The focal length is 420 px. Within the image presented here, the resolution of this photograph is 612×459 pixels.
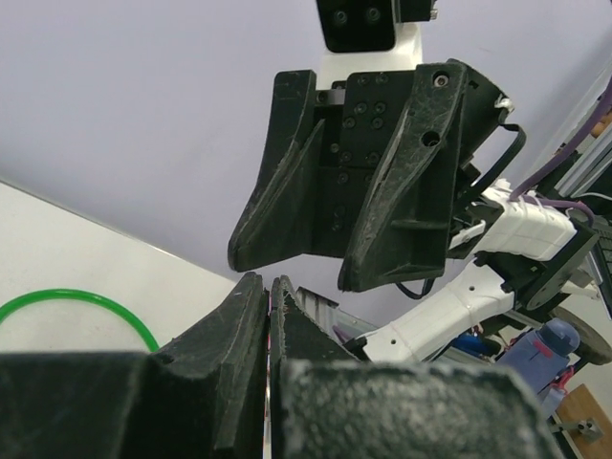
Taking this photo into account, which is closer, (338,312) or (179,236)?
(179,236)

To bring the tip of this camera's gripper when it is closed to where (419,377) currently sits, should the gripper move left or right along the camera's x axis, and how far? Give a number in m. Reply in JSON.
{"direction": "right", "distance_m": 0.023}

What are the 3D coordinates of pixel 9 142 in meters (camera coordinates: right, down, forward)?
(-0.536, -0.156, 0.712)

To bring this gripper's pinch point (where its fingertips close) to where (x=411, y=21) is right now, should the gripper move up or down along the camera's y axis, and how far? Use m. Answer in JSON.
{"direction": "up", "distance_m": 0.130}

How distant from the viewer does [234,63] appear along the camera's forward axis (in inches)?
25.72

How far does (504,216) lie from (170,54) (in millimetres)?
543

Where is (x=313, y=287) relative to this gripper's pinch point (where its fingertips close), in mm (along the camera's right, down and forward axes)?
(27, 100, 702)

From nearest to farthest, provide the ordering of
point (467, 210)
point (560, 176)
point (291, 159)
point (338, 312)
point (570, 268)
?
point (291, 159), point (467, 210), point (570, 268), point (560, 176), point (338, 312)

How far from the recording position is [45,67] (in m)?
0.655

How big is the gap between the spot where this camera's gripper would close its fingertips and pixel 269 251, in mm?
37

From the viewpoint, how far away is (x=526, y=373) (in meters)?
0.876

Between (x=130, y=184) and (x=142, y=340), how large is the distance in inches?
12.42

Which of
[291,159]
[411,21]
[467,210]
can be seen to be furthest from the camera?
[467,210]

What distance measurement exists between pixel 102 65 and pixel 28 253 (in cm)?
32.1

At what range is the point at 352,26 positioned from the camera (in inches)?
9.03

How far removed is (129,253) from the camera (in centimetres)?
69.3

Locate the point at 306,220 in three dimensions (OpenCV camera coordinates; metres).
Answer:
(0.000, -0.005, 0.226)

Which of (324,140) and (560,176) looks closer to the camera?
(324,140)

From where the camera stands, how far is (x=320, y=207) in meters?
0.234

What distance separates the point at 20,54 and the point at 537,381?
113.2cm

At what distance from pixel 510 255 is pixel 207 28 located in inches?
21.34

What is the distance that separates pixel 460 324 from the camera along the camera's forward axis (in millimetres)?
519

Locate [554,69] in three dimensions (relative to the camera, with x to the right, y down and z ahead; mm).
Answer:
(397, -257, 683)

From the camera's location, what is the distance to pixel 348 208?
0.227m

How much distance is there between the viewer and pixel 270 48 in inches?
25.31

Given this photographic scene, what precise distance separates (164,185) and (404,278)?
2.119 feet
